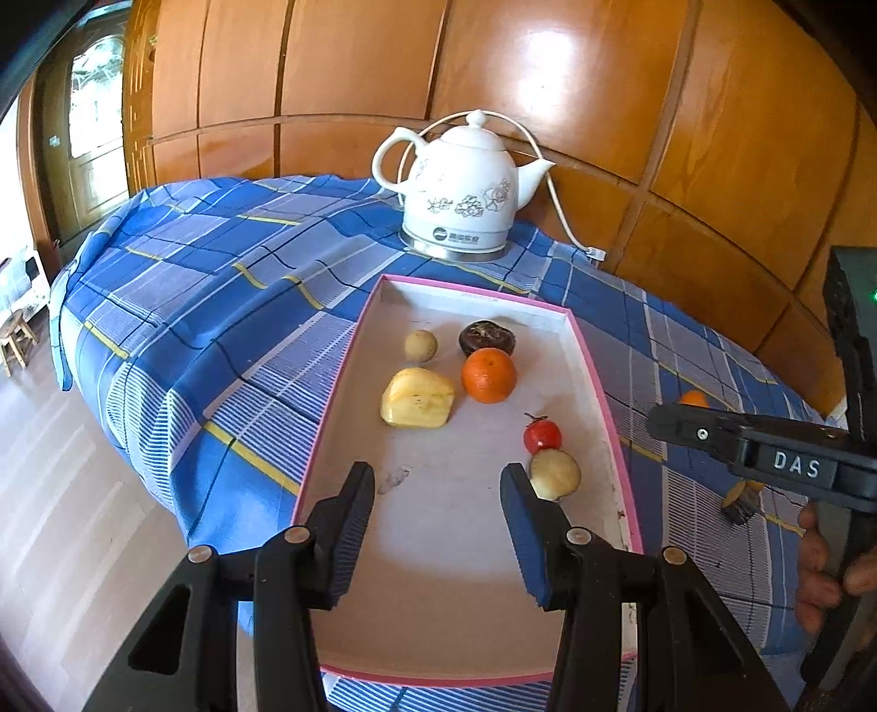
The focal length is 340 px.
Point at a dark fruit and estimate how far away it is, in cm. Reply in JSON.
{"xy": [482, 334], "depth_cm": 26.5}
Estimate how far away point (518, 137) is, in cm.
43.0
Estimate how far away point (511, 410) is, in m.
0.244
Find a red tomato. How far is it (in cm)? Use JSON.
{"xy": [543, 434], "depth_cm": 20.8}
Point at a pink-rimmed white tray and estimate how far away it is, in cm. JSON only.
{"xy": [437, 607], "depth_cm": 14.5}
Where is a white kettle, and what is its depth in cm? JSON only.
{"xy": [464, 191], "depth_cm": 34.4}
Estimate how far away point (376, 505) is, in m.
0.180
